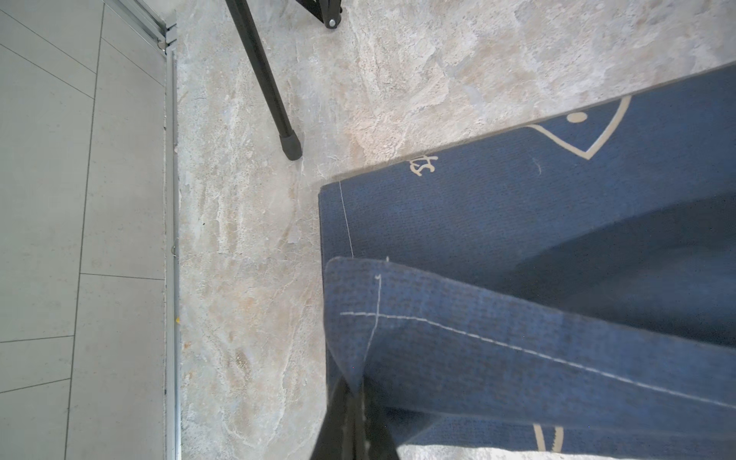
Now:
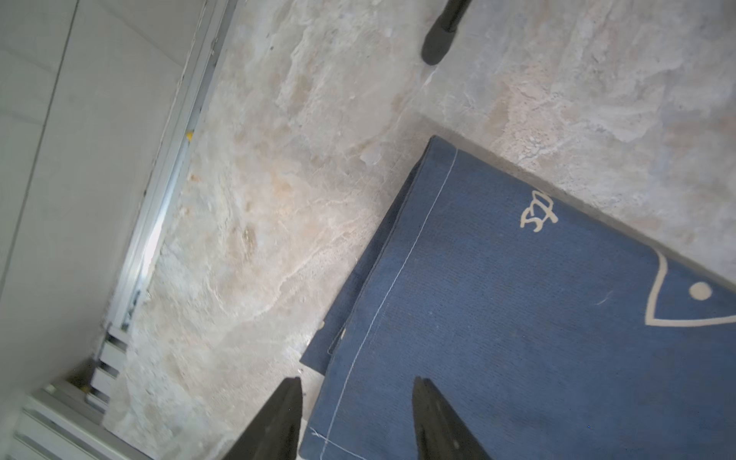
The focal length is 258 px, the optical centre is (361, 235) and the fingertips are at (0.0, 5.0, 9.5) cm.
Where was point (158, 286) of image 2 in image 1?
out of view
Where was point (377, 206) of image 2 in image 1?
[317, 264]
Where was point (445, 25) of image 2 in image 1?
[284, 134]
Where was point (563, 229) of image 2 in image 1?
[447, 156]
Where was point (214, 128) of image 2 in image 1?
[188, 299]
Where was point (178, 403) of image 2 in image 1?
out of view
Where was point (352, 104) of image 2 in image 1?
[265, 215]
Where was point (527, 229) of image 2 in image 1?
[425, 174]
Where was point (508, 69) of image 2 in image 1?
[343, 125]
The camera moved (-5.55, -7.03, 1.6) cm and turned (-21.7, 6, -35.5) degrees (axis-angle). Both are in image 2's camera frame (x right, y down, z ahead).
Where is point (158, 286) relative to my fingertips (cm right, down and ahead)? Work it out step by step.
Same point in image 1: out of view, so can't triangulate
Estimated depth: about 23.1 cm
Right of the camera: about -18.2 cm
Down from the camera: about 4.2 cm
Offset = (right, down, depth) - fingertips = (-18.2, 4.2, 23.1) - (0.0, 5.0, 9.5) = (-18.2, -0.8, 13.6) cm
Would the fingertips close on that exact spot? no
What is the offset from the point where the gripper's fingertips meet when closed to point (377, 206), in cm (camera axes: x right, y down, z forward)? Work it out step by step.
Same point in image 1: (317, 264)
Lens distortion: small
Corrected for the turn = (317, 264) rotated by (21.7, -6, 35.5) degrees = (309, 128)
Disparity in y = 128 - 206 = -78 px
Pixels from centre = 128 - 235 = -107 px
Depth = (focal length * move down - pixels from centre * move ahead) / disparity = (258 * (-7.03) - (-107) * 1.6) / (-78) = (-1813.74 - (-171.2)) / (-78) = -1642.54 / (-78) = 21.1 cm
Right of the camera: about 1.3 cm
Down from the camera: about -2.2 cm
Offset = (right, down, depth) - fingertips = (1.3, -2.2, 21.1) - (0.0, 5.0, 9.5) = (1.3, -7.2, 11.6) cm
Would the fingertips close on that exact spot? no
